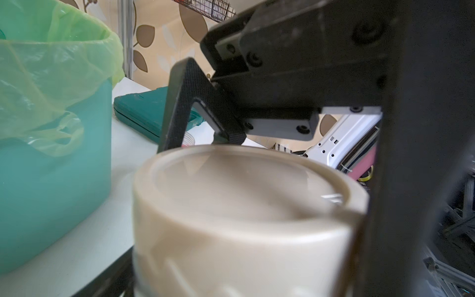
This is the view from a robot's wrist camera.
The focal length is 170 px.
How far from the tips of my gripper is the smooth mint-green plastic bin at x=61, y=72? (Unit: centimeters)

18.0 centimeters

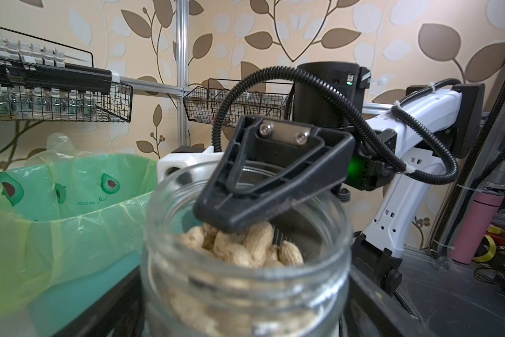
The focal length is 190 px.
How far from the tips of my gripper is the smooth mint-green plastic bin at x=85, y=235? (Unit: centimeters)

19.8 centimeters

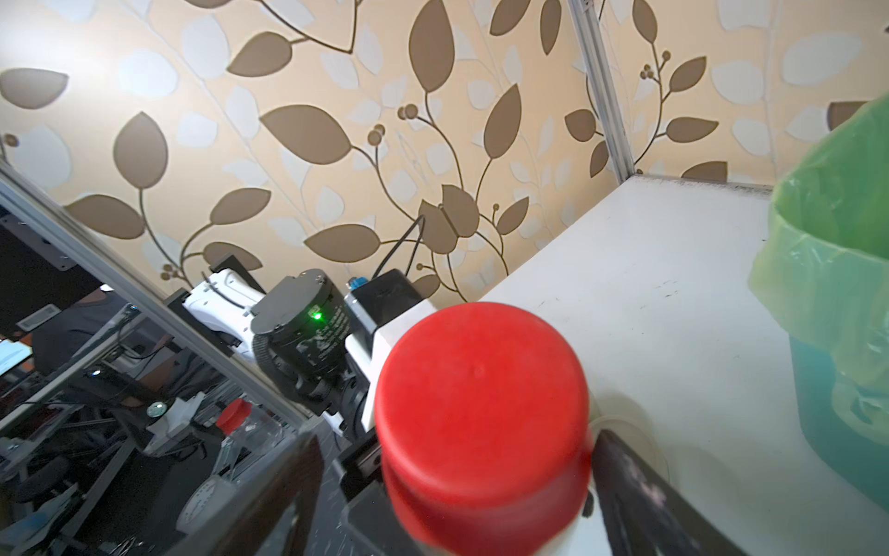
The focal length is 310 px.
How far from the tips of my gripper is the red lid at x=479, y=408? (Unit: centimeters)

1.8 centimeters

